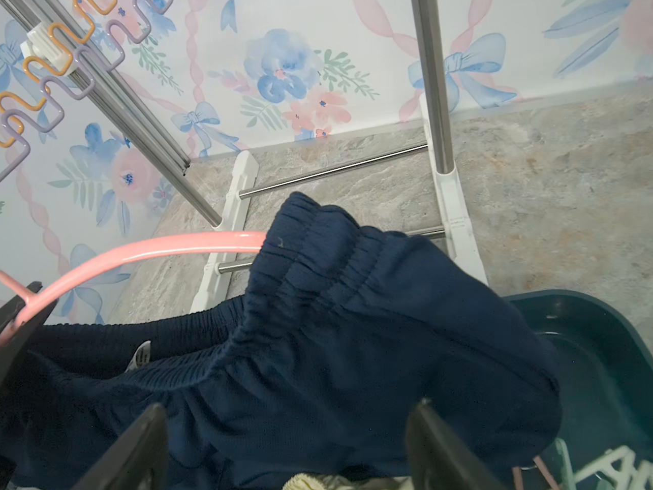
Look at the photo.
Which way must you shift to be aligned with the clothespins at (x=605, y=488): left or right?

The clothespins at (x=605, y=488)? right.

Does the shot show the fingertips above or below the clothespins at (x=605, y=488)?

In the shot, the fingertips are above the clothespins at (x=605, y=488).

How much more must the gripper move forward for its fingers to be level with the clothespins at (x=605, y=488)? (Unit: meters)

Approx. 0.106 m.

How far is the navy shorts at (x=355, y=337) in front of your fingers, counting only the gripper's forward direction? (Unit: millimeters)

The navy shorts at (x=355, y=337) is 69 mm ahead.

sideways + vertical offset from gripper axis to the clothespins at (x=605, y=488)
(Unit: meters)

Go 0.261 m right and 0.222 m down.

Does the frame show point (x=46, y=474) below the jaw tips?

Yes.

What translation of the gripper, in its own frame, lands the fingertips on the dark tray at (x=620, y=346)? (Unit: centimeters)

It's 29.1 cm right, 13.7 cm down and 17.0 cm forward.

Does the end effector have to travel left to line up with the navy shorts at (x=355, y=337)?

no

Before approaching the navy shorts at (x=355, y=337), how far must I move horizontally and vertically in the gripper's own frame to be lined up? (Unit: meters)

It's 0.030 m right and 0.034 m down.

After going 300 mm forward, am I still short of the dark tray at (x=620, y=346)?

no

